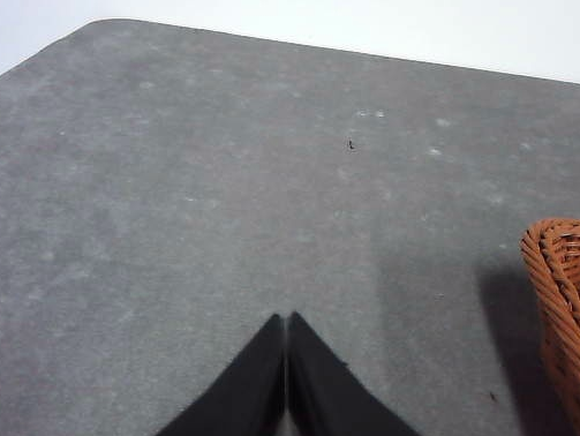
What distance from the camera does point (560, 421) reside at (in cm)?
25.9

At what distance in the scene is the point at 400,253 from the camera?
0.36 metres

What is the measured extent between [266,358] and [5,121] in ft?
1.39

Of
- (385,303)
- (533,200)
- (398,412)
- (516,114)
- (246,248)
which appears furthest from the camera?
(516,114)

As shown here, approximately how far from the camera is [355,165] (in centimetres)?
45.0

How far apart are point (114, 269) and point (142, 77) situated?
0.31m

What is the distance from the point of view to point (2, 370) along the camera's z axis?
9.66 inches

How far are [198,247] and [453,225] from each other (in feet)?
0.62

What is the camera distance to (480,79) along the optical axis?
68.5cm

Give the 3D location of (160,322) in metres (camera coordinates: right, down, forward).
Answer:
(-0.068, 0.055, 0.281)

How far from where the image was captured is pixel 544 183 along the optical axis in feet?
1.51

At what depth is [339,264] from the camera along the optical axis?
33.8 cm

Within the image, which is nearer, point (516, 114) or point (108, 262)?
point (108, 262)

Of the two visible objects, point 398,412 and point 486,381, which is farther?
point 486,381

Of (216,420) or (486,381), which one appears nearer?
(216,420)

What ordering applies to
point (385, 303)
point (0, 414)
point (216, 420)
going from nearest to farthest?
point (216, 420) < point (0, 414) < point (385, 303)

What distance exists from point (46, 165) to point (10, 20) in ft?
1.56

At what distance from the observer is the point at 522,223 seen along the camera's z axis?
405 mm

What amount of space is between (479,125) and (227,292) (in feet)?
1.22

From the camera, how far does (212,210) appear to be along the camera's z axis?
37.0cm

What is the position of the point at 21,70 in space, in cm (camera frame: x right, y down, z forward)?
(-27.2, -14.9, 53.0)

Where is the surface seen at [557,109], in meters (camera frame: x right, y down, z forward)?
(0.319, -0.130, 0.623)

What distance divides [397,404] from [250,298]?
0.321 ft
